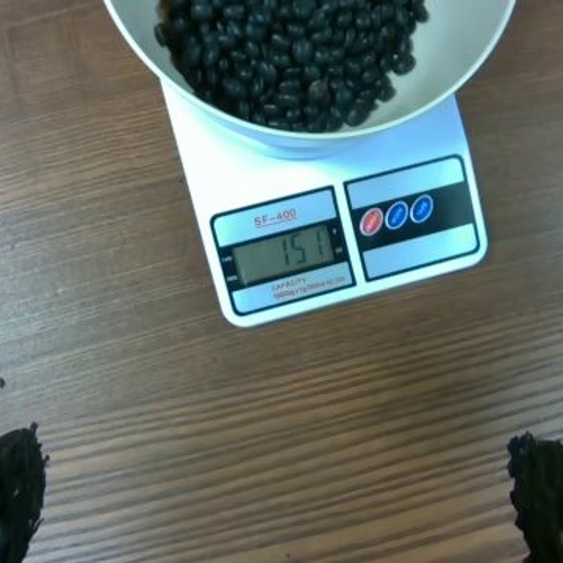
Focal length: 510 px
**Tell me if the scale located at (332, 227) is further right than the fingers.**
Yes.

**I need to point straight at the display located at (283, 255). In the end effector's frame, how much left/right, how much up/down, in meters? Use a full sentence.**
To line the gripper up with the display located at (283, 255) in its own frame, it should move 0.004 meters to the left and 0.034 meters down.

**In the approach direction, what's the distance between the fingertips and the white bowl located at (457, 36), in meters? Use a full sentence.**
The approach depth from the fingertips to the white bowl located at (457, 36) is about 0.173 meters.

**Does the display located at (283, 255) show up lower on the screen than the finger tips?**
No.

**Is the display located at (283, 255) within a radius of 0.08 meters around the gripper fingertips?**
No.

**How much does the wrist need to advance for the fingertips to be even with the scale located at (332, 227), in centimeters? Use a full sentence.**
Looking down the gripper's axis, the fingertips are behind the scale located at (332, 227) by 18.7 centimeters.

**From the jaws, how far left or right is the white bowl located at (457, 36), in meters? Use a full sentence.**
The off-center distance of the white bowl located at (457, 36) from the gripper centerline is 0.072 meters to the right.

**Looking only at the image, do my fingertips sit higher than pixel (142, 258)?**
No.

